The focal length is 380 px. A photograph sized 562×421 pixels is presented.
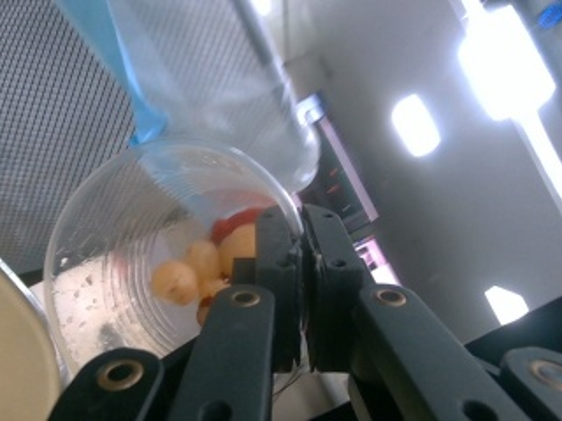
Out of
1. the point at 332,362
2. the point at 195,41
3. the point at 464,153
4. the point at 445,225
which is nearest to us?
the point at 332,362

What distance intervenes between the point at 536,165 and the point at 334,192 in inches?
51.41

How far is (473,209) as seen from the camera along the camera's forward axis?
9.456 feet

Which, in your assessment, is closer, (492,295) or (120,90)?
(120,90)

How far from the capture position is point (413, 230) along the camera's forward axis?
3.430 metres

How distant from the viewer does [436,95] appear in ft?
8.812

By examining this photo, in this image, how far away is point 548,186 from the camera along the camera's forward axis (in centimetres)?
234.5

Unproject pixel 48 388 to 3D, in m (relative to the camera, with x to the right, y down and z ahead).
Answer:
(-0.094, 0.072, 0.147)

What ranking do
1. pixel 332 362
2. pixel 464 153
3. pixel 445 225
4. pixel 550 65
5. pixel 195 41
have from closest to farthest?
pixel 332 362, pixel 195 41, pixel 550 65, pixel 464 153, pixel 445 225

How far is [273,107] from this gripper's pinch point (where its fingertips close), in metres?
0.100

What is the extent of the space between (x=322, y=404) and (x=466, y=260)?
206.8cm

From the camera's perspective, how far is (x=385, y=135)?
320.0 centimetres

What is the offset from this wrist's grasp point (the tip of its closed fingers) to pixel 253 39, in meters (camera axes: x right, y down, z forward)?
(-0.015, -0.086, 0.064)

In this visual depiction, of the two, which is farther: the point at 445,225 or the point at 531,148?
the point at 445,225

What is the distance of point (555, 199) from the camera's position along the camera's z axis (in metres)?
2.341

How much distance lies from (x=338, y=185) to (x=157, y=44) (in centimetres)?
182.5

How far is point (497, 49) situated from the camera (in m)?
2.239

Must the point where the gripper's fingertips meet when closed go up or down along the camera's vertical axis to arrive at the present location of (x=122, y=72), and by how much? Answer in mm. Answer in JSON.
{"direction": "up", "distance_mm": 65}

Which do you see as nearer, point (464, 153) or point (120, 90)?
point (120, 90)

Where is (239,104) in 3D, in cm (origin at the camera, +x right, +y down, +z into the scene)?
(-2.0, -5.2, 18.5)

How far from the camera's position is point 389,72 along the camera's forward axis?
2.883m

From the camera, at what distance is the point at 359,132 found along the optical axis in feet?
10.881

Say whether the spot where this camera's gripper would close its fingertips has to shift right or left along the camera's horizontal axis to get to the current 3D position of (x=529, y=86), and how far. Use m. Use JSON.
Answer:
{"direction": "right", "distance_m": 1.431}

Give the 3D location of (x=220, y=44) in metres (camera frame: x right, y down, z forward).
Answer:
(-0.028, -0.076, 0.173)

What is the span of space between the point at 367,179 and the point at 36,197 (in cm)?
337.4

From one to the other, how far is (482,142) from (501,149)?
5.10 inches

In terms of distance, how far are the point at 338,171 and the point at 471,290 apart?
1.894 metres
